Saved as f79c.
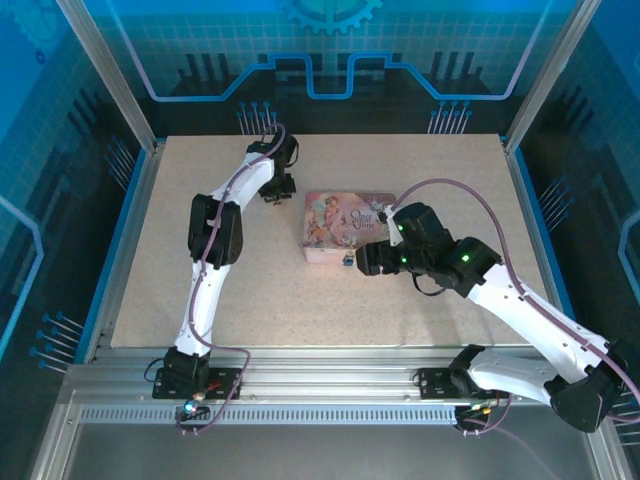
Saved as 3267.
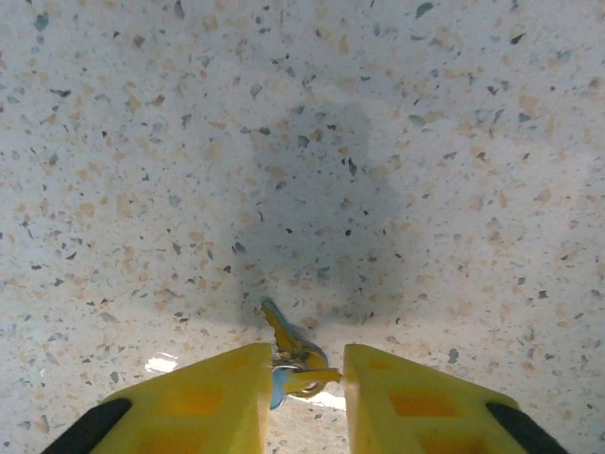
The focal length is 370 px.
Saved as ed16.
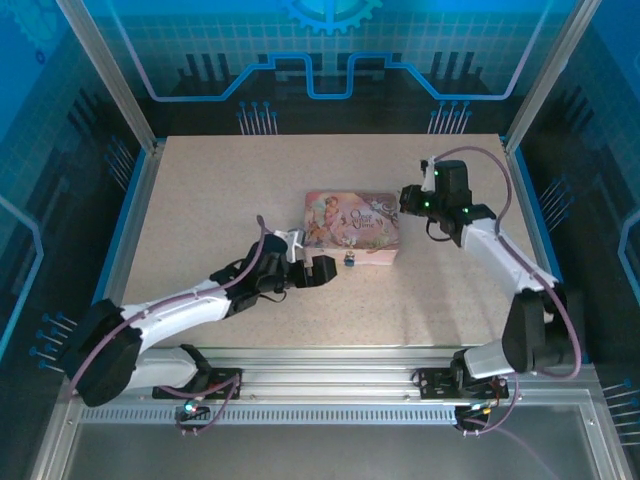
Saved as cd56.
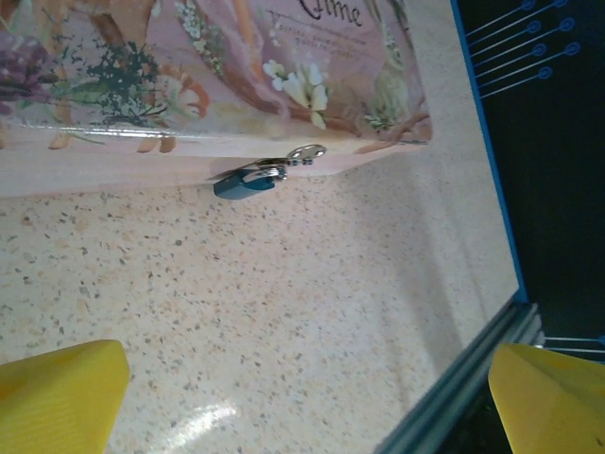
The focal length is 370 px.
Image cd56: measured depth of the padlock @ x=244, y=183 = 7.5 inches
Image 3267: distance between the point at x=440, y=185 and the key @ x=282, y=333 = 2.3 inches
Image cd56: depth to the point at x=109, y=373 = 3.4 inches
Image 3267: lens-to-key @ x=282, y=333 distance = 4.1 inches
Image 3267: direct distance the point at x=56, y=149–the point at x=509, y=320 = 5.2 inches
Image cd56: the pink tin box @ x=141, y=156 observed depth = 4.9 inches
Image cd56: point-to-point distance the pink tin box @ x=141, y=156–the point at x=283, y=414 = 7.1 inches
